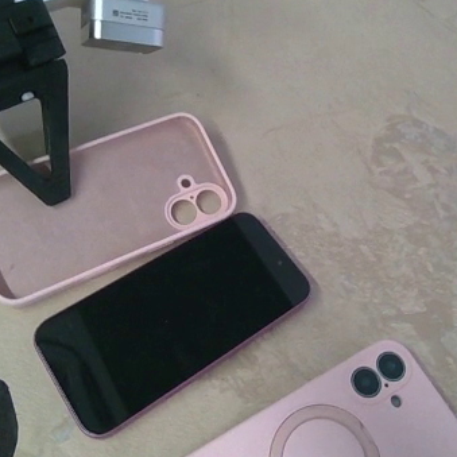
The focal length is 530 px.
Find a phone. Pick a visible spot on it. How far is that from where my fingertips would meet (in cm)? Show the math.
Where the fingertips would meet: pixel (251, 411), depth ≈ 9.6 cm
Phone: pixel (147, 332), depth ≈ 28.4 cm
Forward = object depth - fingertip depth = 28.4 - 9.6 = 18.8 cm
Right of the fingertips ≈ -5.5 cm
Down from the fingertips ≈ 2.3 cm
Straight-line distance = sqrt(forward^2 + right^2 + down^2) = sqrt(18.8^2 + (-5.5)^2 + 2.3^2) = 19.7 cm
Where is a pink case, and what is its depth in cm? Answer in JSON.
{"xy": [138, 177], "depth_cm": 33.9}
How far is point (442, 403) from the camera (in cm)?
28.2
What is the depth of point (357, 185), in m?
0.366
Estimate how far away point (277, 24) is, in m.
0.440
